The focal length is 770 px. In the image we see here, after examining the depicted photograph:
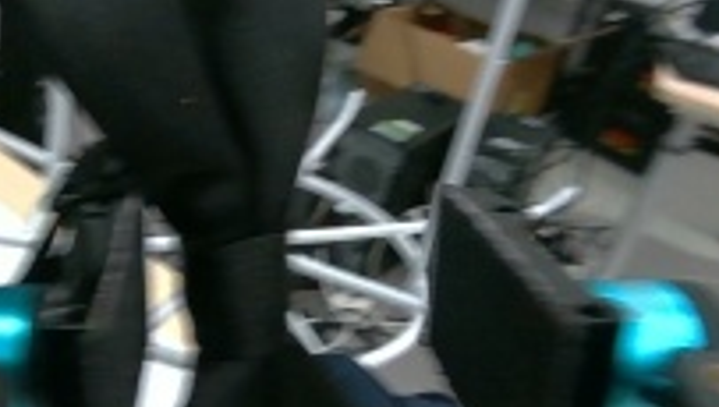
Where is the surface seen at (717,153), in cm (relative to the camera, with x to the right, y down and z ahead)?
(100.9, -14.1, 245.2)

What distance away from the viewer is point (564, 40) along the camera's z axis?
2753mm

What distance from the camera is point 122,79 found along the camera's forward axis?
0.105m

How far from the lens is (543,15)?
287.9 cm

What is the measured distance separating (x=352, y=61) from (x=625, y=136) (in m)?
0.956

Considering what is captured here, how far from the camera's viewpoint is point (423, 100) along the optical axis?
1.796 m

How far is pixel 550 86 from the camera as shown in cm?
268.3

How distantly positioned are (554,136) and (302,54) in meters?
1.812

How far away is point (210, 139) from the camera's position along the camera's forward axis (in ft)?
0.365

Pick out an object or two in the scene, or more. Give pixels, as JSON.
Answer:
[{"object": "black bow tie", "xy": [171, 65]}]

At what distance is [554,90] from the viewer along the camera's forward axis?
107.19 inches

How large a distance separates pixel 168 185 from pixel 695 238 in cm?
250.0

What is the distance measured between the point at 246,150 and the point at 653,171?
1670 millimetres

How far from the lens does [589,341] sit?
0.077m

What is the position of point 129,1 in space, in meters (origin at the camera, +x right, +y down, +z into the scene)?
(-0.032, -0.028, 0.103)
